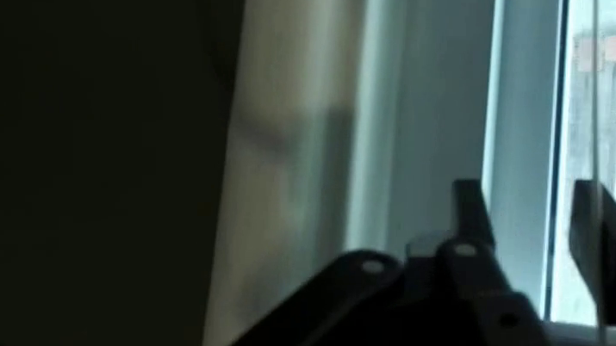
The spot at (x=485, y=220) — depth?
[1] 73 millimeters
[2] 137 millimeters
2
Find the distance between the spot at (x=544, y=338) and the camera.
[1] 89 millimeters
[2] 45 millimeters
1
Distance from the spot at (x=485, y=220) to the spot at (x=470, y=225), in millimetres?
3 millimeters
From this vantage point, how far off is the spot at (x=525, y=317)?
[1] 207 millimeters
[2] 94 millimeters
2
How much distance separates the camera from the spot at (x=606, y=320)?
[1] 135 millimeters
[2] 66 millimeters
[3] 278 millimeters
1
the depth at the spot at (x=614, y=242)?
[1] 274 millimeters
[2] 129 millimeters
2
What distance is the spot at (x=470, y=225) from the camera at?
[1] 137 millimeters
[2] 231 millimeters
1
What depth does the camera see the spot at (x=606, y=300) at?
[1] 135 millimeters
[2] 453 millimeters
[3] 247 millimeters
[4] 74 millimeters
1
